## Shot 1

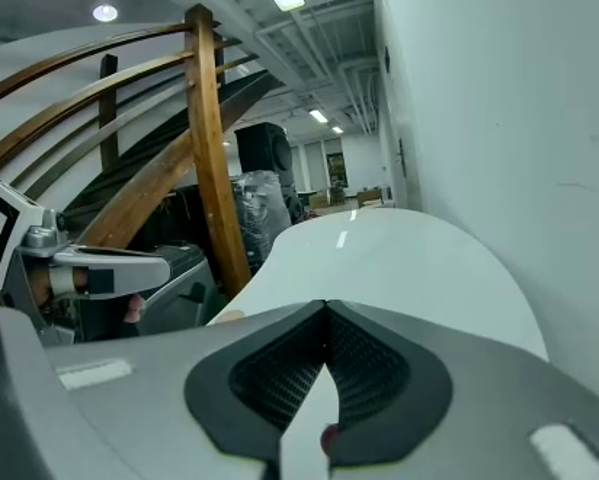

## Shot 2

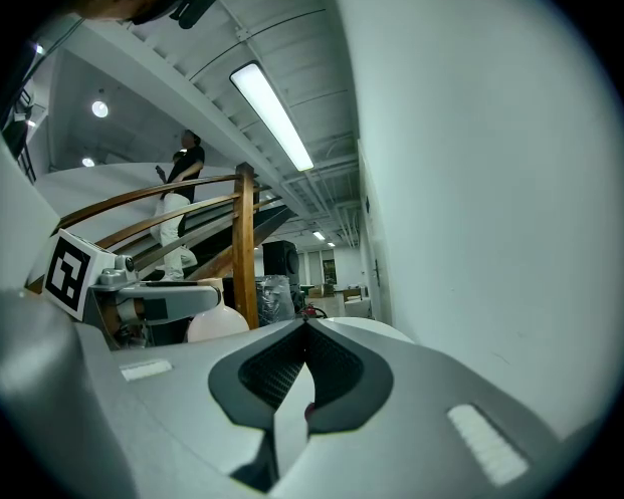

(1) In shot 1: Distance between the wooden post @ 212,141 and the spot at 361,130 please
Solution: About 11.0 feet
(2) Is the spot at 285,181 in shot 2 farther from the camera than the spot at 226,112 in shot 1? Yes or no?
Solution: Yes
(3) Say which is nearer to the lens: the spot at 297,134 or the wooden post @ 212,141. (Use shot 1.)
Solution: The wooden post @ 212,141
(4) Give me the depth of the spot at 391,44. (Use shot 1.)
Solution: About 2.9 feet
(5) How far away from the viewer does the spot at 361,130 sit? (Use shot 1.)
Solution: About 12.2 feet
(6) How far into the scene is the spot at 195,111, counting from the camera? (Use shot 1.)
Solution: About 3.9 feet
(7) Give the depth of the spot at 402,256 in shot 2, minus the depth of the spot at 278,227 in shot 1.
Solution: -4.3 feet
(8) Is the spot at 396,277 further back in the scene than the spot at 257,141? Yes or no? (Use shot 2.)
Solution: No
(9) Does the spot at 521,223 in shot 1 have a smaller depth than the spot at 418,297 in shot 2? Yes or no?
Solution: Yes
